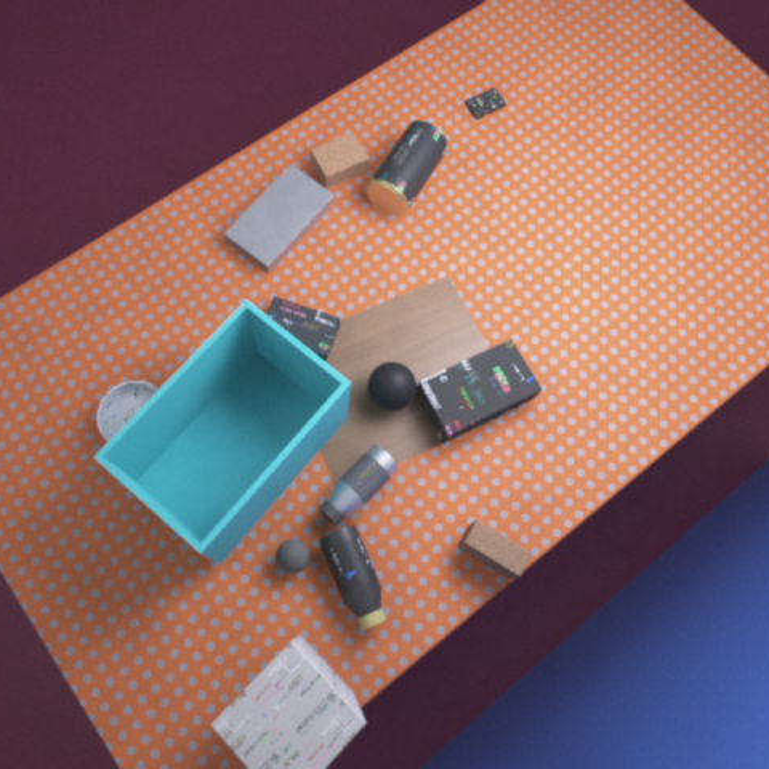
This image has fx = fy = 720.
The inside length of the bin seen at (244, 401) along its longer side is 22.2 cm.
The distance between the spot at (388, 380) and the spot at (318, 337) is 11.8 cm.
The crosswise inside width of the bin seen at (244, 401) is 13.9 cm.
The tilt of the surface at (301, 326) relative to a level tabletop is 0 degrees.
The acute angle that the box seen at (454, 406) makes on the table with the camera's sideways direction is 28 degrees.
